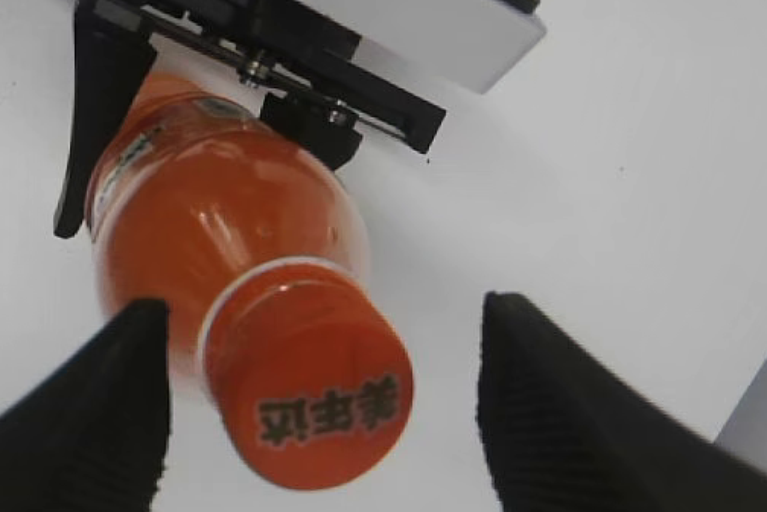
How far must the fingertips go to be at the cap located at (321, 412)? about 1.4 cm
